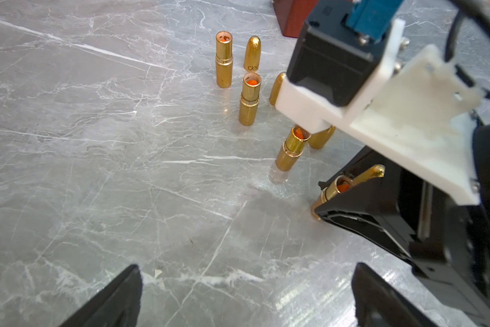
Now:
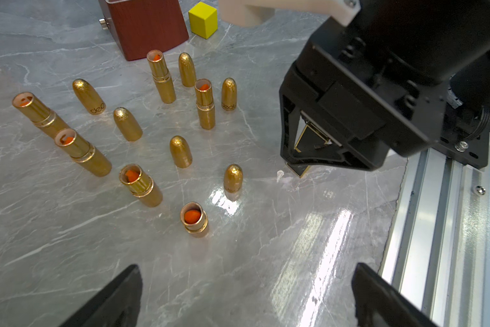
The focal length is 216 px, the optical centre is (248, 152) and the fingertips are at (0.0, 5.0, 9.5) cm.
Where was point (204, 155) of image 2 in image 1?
[336, 145]
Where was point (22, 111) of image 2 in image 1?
[217, 46]
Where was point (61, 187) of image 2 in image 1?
[212, 119]
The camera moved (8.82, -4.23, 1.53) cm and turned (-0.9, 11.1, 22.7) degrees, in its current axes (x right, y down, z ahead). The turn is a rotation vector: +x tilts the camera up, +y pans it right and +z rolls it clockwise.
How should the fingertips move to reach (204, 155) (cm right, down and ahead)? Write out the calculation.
Same point in image 1: (336, 145)
Lens distortion: small
Corrected for the turn = (336, 145) rotated by (0.9, -11.1, -22.7) degrees = (282, 118)
Parallax in x = 282 - 204 = 78 px
Pixels from centre = 282 - 248 = 34 px
Depth = (focal length · move right - pixels from centre · move ahead) / parallax = (216 · 8.82 - 34 · 1.53) / 78 = (1905.12 - 52.02) / 78 = 1853.1 / 78 = 23.8 cm
Right of the camera = (x - centre x) · depth / focal length = (204 - 248) · 23.8 / 216 = -4.8 cm
Down from the camera = (y - centre y) · depth / focal length = (155 - 152) · 23.8 / 216 = 0.3 cm
From the fingertips = (right, down, depth) - fingertips = (-4.8, 0.3, 23.8) - (0.0, 5.0, 9.5) = (-4.8, -4.7, 14.3) cm
If I closed now, would that point be between the fingertips? no
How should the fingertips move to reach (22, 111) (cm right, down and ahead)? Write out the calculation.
Same point in image 1: (217, 46)
Lens distortion: small
Corrected for the turn = (217, 46) rotated by (0.9, -11.1, -22.7) degrees = (130, 65)
Parallax in x = 130 - 22 = 108 px
Pixels from centre = 130 - 248 = -118 px
Depth = (focal length · move right - pixels from centre · move ahead) / parallax = (216 · 8.82 - (-118) · 1.53) / 108 = (1905.12 - (-180.54)) / 108 = 2085.66 / 108 = 19.3 cm
Right of the camera ≈ -20.2 cm
Down from the camera ≈ -3.5 cm
From the fingertips = (right, down, depth) - fingertips = (-20.2, -3.5, 19.3) - (0.0, 5.0, 9.5) = (-20.2, -8.5, 9.8) cm
If I closed now, would that point be between the fingertips? no
